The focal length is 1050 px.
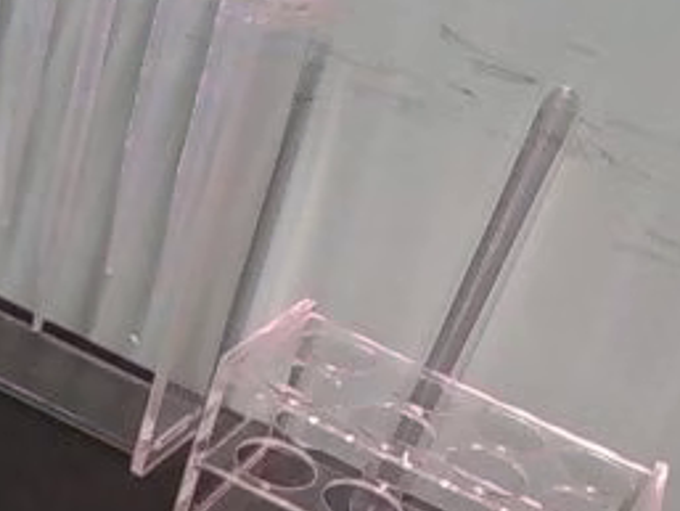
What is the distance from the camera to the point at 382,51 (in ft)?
1.31

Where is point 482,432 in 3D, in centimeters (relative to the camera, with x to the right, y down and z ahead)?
(5.7, 7.0, 40.4)

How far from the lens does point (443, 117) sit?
1.303 feet

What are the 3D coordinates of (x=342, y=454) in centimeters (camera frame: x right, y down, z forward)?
(0.1, 7.8, 40.4)

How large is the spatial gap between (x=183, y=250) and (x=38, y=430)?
0.313 ft

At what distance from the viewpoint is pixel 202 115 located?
16.44 inches

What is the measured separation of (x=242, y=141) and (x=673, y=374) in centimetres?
18.7

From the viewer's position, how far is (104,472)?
0.39 metres

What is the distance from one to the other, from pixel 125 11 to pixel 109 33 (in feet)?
0.04

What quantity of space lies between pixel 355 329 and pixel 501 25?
0.431 feet

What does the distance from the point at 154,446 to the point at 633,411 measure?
18.4 cm

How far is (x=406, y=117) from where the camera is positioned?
403mm

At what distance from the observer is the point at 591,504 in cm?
39.1

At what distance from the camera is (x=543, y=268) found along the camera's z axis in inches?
15.57

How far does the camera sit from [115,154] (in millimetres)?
450

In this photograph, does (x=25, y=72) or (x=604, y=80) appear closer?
(x=604, y=80)

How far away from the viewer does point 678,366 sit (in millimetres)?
383

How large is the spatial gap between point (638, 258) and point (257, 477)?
0.16 meters

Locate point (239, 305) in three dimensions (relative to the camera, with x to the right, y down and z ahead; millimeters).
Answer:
(-41, 22, 443)
